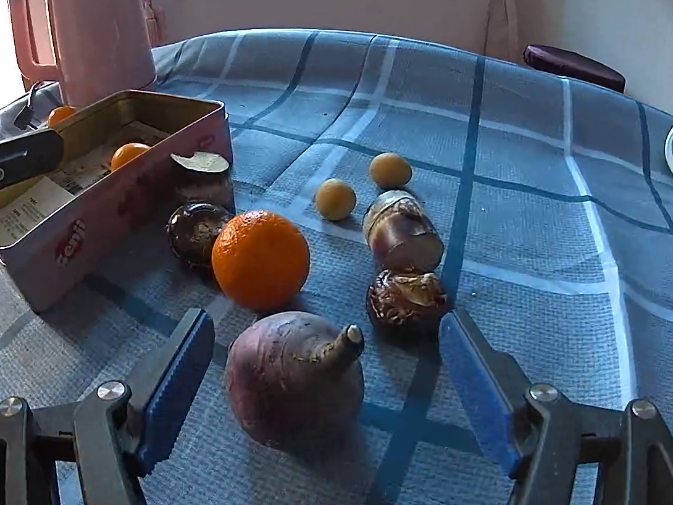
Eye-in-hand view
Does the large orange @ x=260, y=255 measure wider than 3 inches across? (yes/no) No
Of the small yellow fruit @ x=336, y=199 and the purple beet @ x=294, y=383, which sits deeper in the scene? The small yellow fruit
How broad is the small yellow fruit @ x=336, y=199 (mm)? 25 millimeters
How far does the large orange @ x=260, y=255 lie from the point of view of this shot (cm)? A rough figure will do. 16 centimeters
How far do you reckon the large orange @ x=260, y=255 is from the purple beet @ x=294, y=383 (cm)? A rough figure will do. 7 centimeters
